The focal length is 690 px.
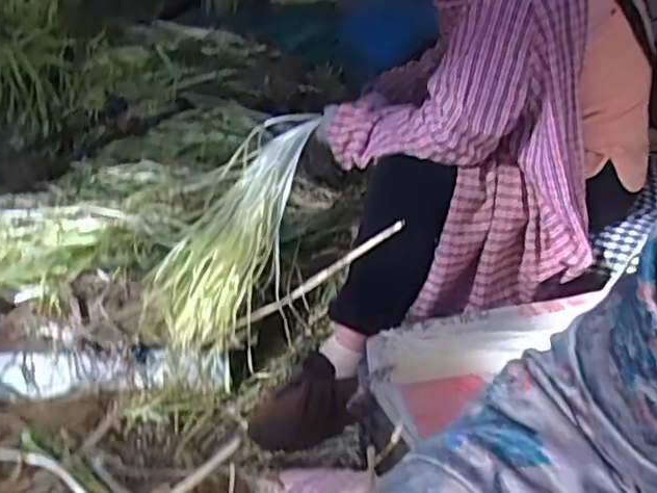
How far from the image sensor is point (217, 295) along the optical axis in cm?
122.2

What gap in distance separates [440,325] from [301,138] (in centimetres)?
44.6

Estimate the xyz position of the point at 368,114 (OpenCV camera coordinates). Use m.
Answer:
(0.067, -0.219, 1.155)

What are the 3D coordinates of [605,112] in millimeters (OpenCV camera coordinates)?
(433, -209, 1066)

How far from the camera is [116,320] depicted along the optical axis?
4.218ft

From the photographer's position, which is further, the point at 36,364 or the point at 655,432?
the point at 36,364

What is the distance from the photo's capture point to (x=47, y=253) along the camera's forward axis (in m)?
1.418

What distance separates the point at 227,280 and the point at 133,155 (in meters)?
0.696

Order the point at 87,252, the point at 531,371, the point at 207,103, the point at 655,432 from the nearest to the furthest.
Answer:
the point at 655,432 → the point at 531,371 → the point at 87,252 → the point at 207,103

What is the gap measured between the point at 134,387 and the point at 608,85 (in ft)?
3.096

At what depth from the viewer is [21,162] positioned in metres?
1.773

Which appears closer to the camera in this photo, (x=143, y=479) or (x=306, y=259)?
(x=143, y=479)

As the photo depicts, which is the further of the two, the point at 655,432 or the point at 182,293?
the point at 182,293

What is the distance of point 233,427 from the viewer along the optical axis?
1.213 m

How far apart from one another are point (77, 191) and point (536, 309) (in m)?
1.056

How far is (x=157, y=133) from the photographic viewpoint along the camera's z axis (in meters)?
1.808

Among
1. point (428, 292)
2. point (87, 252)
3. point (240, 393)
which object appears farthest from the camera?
point (87, 252)

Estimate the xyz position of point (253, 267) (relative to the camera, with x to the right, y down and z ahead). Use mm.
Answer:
(-136, 39, 1262)

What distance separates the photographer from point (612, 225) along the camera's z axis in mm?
1214

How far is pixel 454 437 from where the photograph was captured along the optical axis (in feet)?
1.099

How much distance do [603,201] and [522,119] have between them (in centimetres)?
30.1

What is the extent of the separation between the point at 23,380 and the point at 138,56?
1.054m

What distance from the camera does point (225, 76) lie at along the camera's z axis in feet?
6.741
